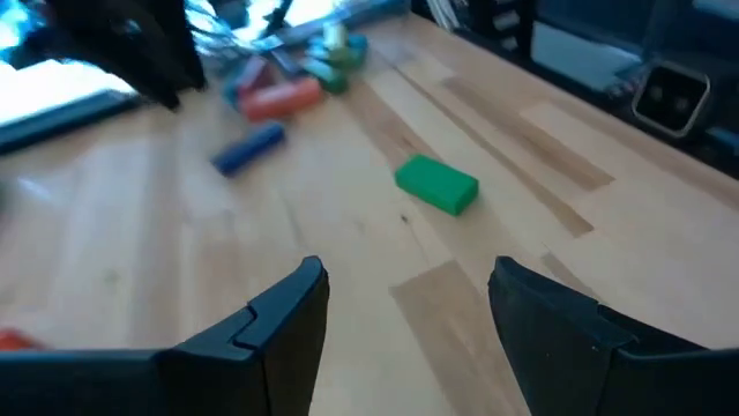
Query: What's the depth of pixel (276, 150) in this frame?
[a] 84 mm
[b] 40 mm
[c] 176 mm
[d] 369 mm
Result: [d]
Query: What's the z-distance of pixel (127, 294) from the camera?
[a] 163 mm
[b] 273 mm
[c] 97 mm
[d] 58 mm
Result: [b]
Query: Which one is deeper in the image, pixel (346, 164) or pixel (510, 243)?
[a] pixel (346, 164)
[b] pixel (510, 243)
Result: [a]
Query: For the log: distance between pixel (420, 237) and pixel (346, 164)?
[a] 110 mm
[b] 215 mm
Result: [a]
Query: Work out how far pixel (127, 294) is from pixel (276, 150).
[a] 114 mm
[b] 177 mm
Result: [b]
